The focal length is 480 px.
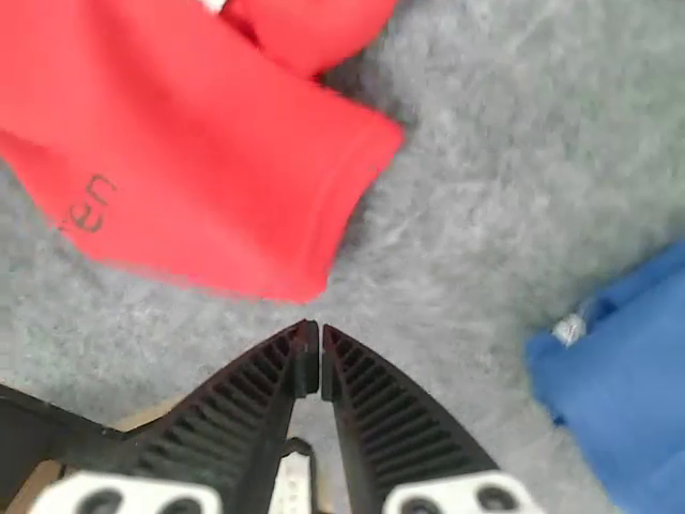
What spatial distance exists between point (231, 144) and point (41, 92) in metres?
0.07

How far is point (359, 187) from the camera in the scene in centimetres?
19.0

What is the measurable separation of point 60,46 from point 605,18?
18.8cm

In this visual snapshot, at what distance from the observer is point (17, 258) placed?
0.729 ft

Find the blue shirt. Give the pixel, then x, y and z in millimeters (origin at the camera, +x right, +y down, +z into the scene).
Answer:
(620,396), at (120, 61, 207)

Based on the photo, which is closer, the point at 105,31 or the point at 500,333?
the point at 105,31

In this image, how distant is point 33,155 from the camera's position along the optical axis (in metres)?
0.19

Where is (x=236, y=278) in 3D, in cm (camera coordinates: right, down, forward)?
(-4.1, 1.1, 19.5)

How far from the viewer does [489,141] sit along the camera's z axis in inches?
7.49

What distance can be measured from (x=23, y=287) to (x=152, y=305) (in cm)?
6.0

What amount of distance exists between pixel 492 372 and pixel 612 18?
0.16 m

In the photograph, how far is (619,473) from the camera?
0.23 m

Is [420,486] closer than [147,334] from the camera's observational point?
Yes

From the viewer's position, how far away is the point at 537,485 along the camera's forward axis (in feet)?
0.93

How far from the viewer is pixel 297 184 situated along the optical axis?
0.616ft

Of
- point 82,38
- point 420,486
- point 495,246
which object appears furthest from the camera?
point 495,246

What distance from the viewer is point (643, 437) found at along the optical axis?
0.22 meters

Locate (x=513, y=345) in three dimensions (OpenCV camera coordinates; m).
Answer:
(0.085, 0.045, 0.237)
